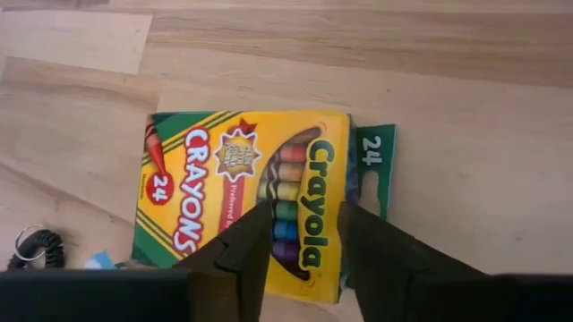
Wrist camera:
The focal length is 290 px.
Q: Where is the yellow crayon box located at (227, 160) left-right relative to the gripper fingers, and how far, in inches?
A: Left 1.3 in.
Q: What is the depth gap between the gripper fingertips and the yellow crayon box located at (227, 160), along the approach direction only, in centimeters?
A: Around 1.7 cm.
